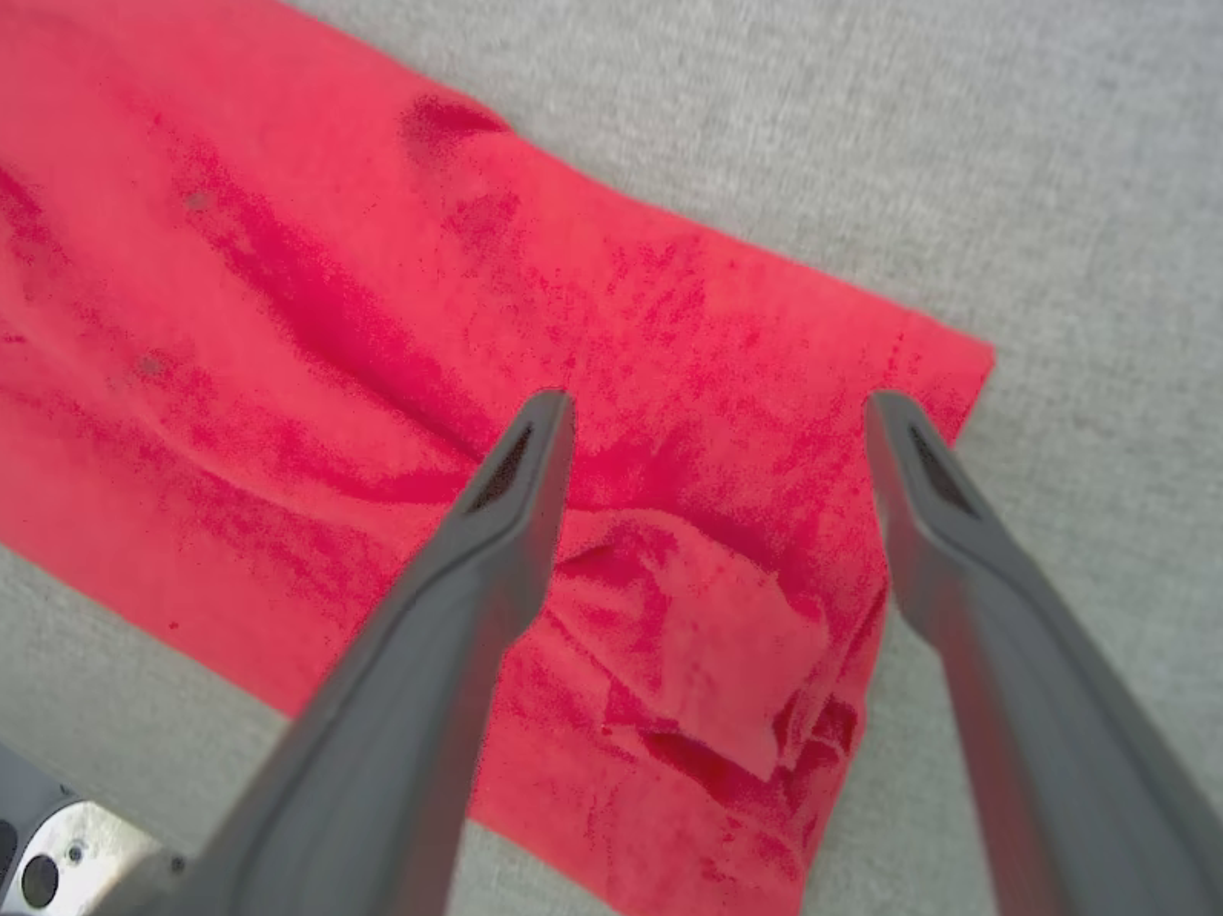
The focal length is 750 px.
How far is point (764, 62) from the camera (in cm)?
16.3
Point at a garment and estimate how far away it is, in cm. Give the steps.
Position in the image: (187, 284)
Opposite edges: (139, 626), (409, 71)
Apparent size = sqrt((409 - 139)^2 + (626 - 71)^2) = 617 px
True size: about 13.9 cm
Distance from the camera = focal length * true size / apparent size = 750 * 13.9 / 617 = 16.9 cm
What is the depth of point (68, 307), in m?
0.171
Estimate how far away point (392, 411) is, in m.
0.156
